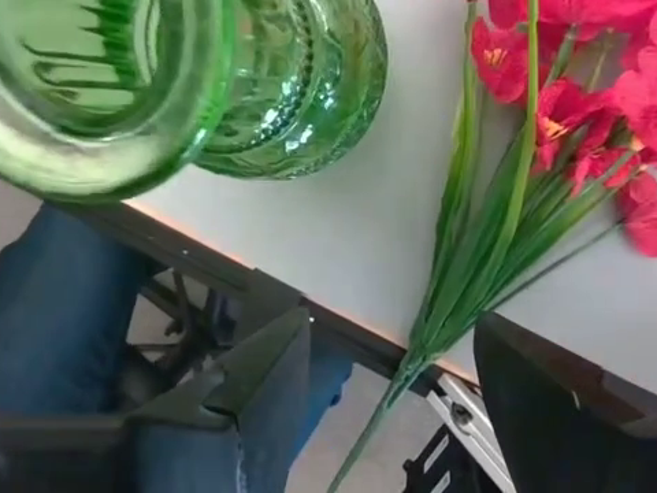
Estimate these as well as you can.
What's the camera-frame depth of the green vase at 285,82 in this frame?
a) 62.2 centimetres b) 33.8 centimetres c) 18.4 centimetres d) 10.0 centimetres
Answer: d) 10.0 centimetres
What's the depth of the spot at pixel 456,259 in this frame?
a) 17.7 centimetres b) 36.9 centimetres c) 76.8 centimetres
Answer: a) 17.7 centimetres
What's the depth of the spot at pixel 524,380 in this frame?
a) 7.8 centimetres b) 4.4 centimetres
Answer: a) 7.8 centimetres
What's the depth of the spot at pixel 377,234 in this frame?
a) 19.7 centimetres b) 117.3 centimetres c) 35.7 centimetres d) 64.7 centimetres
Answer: a) 19.7 centimetres
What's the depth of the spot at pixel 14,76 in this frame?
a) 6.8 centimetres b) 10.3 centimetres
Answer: a) 6.8 centimetres
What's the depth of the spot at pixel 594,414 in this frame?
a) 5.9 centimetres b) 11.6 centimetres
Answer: a) 5.9 centimetres
